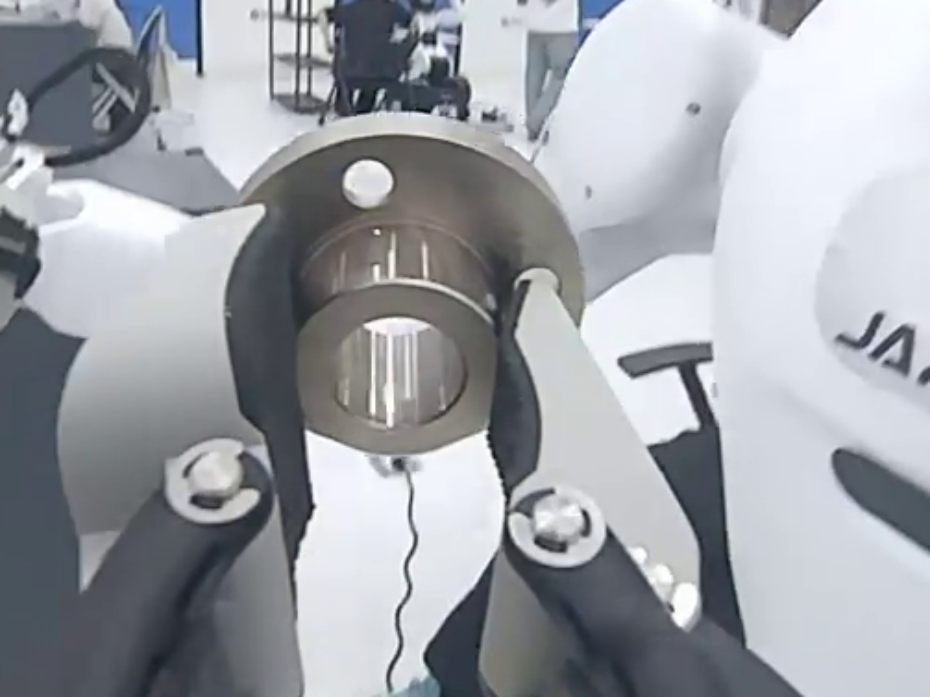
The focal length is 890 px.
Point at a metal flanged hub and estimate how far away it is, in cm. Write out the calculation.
Pixel: (411, 222)
Edges: (380, 116), (469, 433)
Size in pixels = √((469 − 380)² + (433 − 116)²) = 329 px
True size ≈ 5.0 cm
Distance from the camera = focal length × true size ÷ size in pixels = 890 × 5.0 ÷ 329 = 13.5 cm
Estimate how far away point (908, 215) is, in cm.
22.9
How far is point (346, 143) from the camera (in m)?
0.124
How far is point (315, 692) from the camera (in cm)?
158.6
